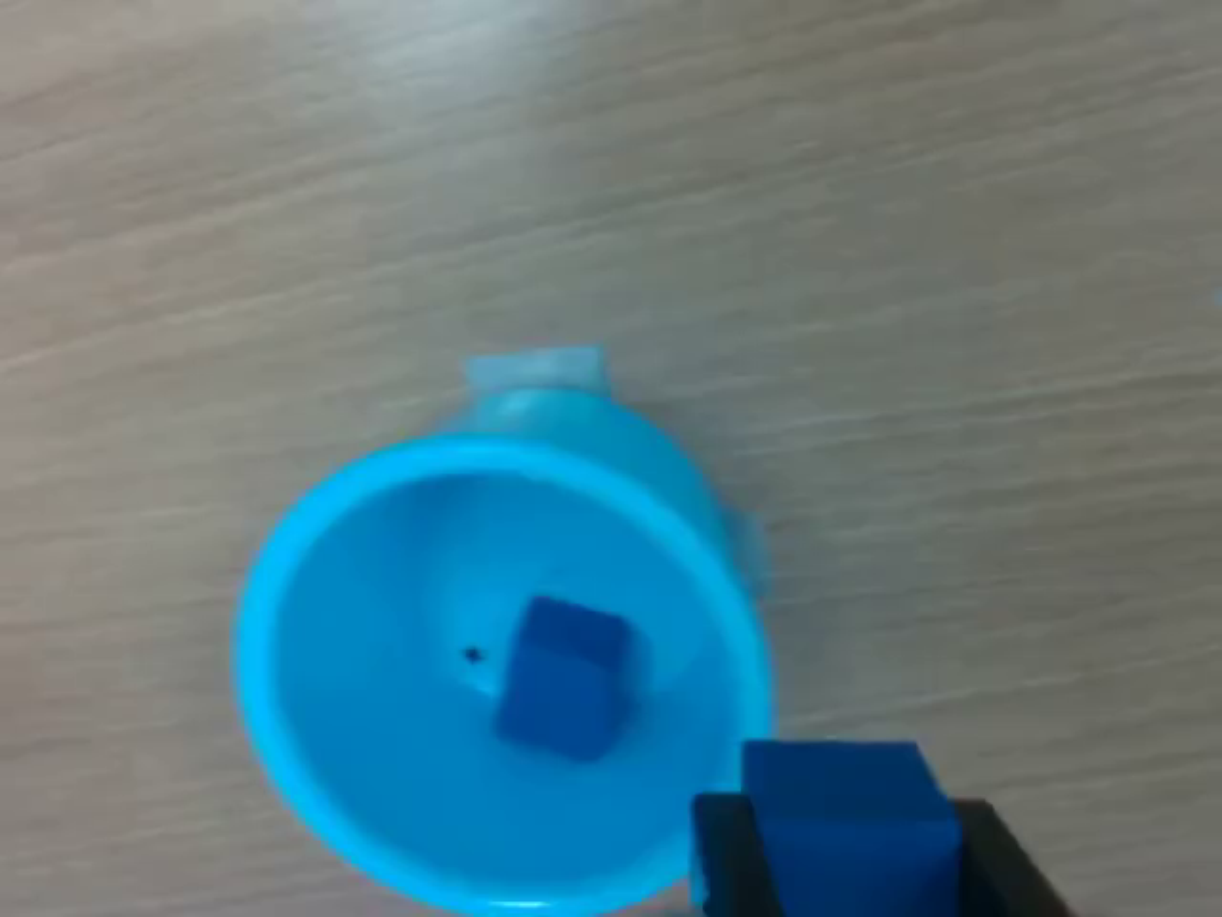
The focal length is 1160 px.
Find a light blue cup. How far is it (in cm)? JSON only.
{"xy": [392, 583], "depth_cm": 27.3}
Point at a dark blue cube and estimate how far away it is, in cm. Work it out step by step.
Pixel: (566, 679)
Endpoints: (550, 750), (591, 611)
Apparent size = sqrt((591 - 550)^2 + (750 - 611)^2) = 145 px
True size: about 3.5 cm
Depth = focal length * true size / apparent size = 1160 * 3.5 / 145 = 28.0 cm
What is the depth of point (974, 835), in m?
0.146
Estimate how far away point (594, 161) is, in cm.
25.7
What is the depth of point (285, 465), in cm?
28.8
